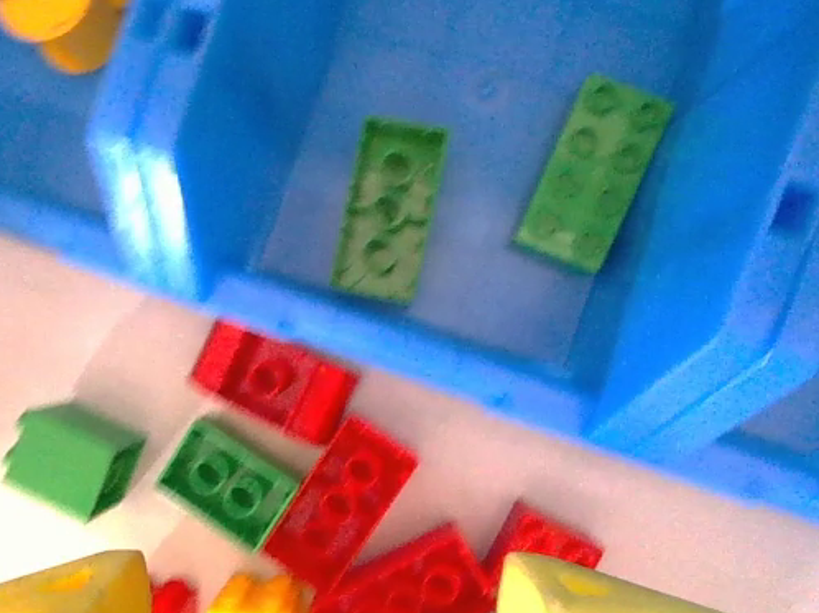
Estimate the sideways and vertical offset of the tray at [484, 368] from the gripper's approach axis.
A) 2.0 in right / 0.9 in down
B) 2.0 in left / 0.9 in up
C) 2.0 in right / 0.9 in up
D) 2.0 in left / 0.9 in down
A
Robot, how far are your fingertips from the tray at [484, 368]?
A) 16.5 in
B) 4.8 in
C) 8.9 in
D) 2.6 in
B
